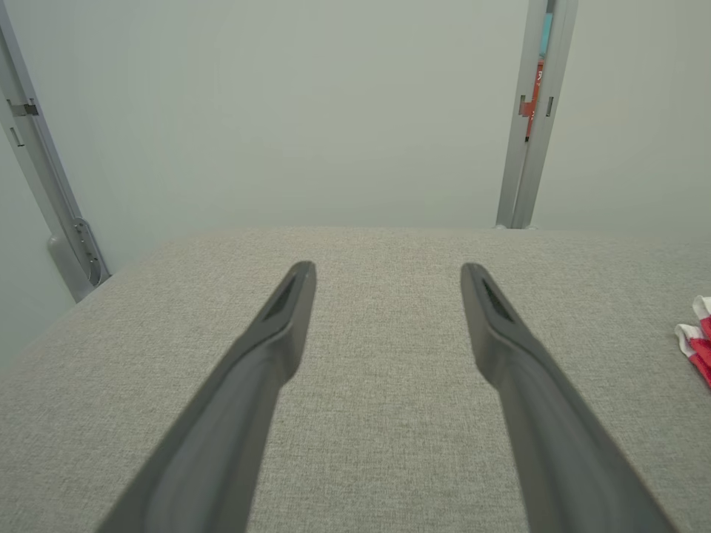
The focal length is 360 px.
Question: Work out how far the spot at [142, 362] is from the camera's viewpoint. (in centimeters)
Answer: 28.6 centimeters

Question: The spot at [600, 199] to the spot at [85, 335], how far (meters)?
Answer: 0.859 meters

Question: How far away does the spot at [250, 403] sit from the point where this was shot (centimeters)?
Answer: 6.9 centimeters

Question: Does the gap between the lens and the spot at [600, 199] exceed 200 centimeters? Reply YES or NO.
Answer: NO

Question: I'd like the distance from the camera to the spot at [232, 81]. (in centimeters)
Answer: 67.9 centimeters

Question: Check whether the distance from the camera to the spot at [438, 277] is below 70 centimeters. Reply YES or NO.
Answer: YES

